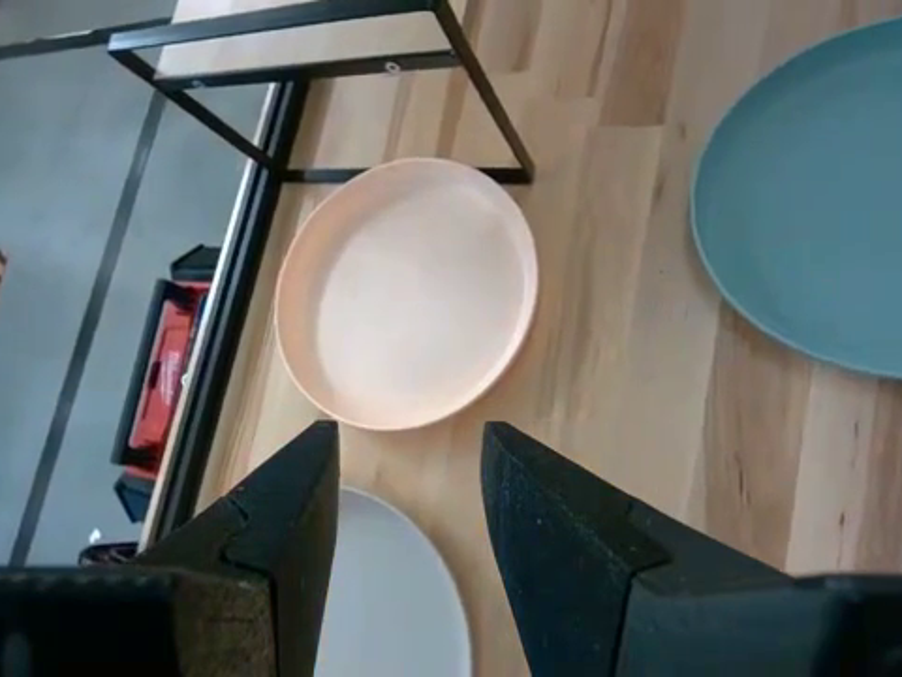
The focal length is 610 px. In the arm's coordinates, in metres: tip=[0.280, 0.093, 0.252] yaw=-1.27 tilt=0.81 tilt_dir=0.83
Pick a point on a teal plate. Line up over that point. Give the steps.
Teal plate: pixel (824, 213)
Where the gripper would land: (613, 516)
Error right in the picture: about 0.123 m
Error up in the picture: about 0.148 m
Picture right, in the arm's axes = (cos(yaw), sin(yaw)) = (cos(-1.27), sin(-1.27)) = (0.296, -0.955)
Picture up, in the arm's axes = (-sin(yaw), cos(yaw)) = (0.955, 0.296)
Move = error right * picture right + error up * picture up = 0.123 * (0.296, -0.955) + 0.148 * (0.955, 0.296) = (0.178, -0.074) m
Goal = tip + move = (0.280, 0.093) + (0.178, -0.074) = (0.458, 0.019) m
Length of the move = sqrt(0.178^2 + (-0.074)^2) = 0.193 m
Already lined up (within 0.02 m)? 0.193 >= 0.02, so no
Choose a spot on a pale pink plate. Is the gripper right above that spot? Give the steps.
Pale pink plate: pixel (406, 290)
Where the gripper would land: (613, 516)
Error right in the picture: about -0.113 m
Error up in the picture: about 0.152 m
Picture right, in the arm's axes = (cos(yaw), sin(yaw)) = (cos(-1.27), sin(-1.27)) = (0.296, -0.955)
Picture up, in the arm's axes = (-sin(yaw), cos(yaw)) = (0.955, 0.296)
Move = error right * picture right + error up * picture up = -0.113 * (0.296, -0.955) + 0.152 * (0.955, 0.296) = (0.112, 0.153) m
Goal = tip + move = (0.280, 0.093) + (0.112, 0.153) = (0.392, 0.246) m
Length of the move = sqrt(0.112^2 + 0.153^2) = 0.190 m
Lined up (within 0.02 m)? 0.190 >= 0.02, so no
